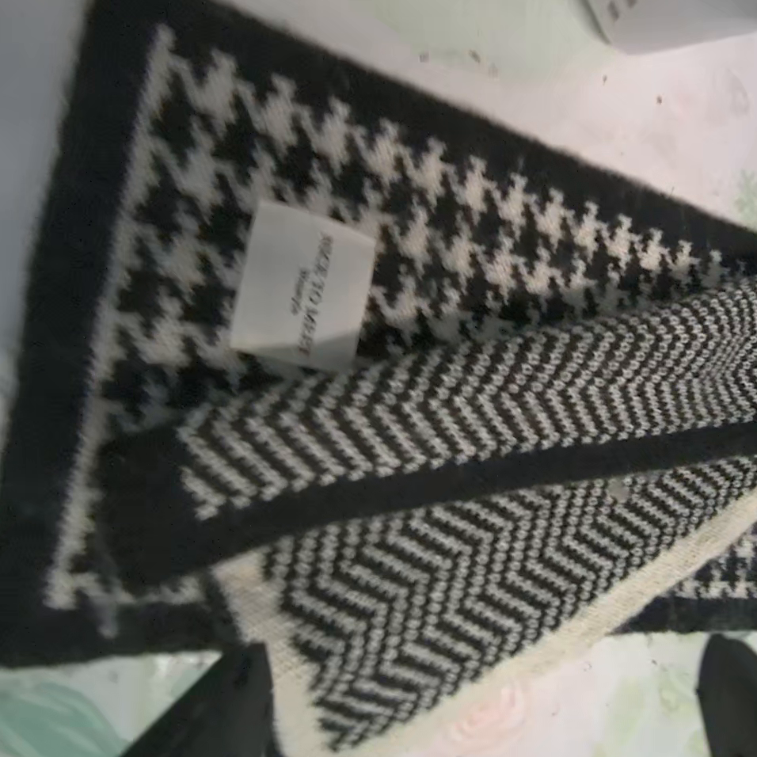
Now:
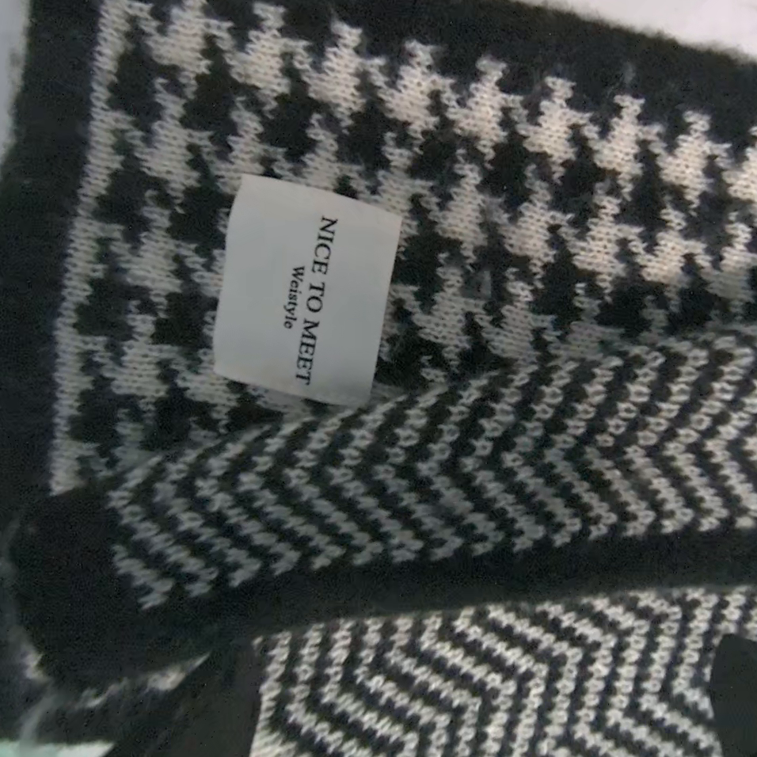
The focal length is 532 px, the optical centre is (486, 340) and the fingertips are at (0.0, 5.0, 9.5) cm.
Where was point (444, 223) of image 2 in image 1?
[403, 246]
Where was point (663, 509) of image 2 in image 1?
[542, 433]
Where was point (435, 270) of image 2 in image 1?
[398, 278]
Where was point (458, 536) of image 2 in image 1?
[423, 455]
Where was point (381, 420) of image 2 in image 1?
[377, 375]
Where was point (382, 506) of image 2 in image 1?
[376, 434]
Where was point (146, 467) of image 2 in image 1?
[203, 412]
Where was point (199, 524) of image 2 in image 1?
[249, 452]
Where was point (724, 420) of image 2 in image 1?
[578, 375]
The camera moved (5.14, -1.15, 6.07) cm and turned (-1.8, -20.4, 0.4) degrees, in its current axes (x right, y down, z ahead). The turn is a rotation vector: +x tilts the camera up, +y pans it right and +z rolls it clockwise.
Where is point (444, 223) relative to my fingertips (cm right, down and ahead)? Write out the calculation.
Same point in image 1: (403, 246)
Lens distortion: small
With the camera's turn undone = (403, 246) rotated by (1.8, 20.4, -0.4) degrees = (594, 228)
Disparity in x = 594 - 444 = 150 px
Pixels from centre = 594 - 486 = 108 px
Depth = (focal length * move right - pixels from centre * move ahead) / disparity = (532 * 5.14 - 108 * 6.07) / 150 = (2734.48 - 655.56) / 150 = 2078.92 / 150 = 13.9 cm
Right of the camera: about -1.1 cm
Down from the camera: about -2.8 cm
From the fingertips = (right, down, depth) - fingertips = (-1.1, -2.8, 13.9) - (0.0, 5.0, 9.5) = (-1.1, -7.8, 4.4) cm
Between the fingers? no
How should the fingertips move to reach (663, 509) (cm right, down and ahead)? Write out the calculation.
Same point in image 1: (542, 433)
Lens distortion: small
With the camera's turn undone = (542, 433) rotated by (1.8, 20.4, -0.4) degrees = (750, 424)
Disparity in x = 750 - 663 = 87 px
Pixels from centre = 750 - 486 = 264 px
Depth = (focal length * move right - pixels from centre * move ahead) / disparity = (532 * 5.14 - 264 * 6.07) / 87 = (2734.48 - 1602.48) / 87 = 1132 / 87 = 13.0 cm
Right of the camera: about 4.3 cm
Down from the camera: about 3.8 cm
From the fingertips = (right, down, depth) - fingertips = (4.3, 3.8, 13.0) - (0.0, 5.0, 9.5) = (4.3, -1.2, 3.5) cm
Between the fingers? no
